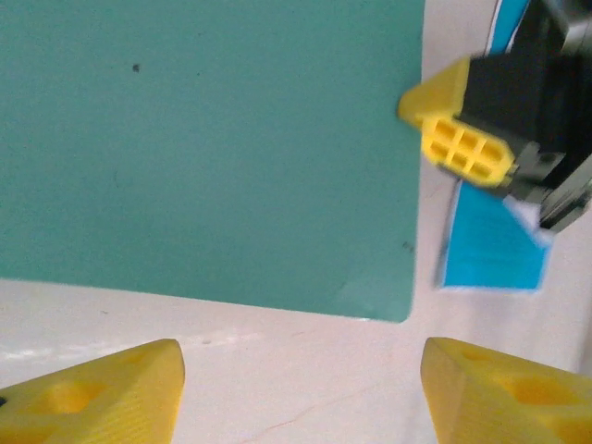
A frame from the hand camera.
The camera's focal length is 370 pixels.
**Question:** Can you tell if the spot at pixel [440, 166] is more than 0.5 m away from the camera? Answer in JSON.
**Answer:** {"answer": false}

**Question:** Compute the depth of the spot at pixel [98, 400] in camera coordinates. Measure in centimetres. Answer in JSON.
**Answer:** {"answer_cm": 6.4}

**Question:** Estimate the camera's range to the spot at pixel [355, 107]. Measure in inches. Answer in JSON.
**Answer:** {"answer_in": 7.2}

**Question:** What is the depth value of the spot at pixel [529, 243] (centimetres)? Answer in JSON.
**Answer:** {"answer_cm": 40.0}

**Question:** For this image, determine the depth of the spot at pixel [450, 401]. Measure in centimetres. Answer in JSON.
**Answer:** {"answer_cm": 7.8}

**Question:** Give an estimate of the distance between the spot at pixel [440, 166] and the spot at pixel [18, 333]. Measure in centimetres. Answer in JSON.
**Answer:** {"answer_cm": 22.4}

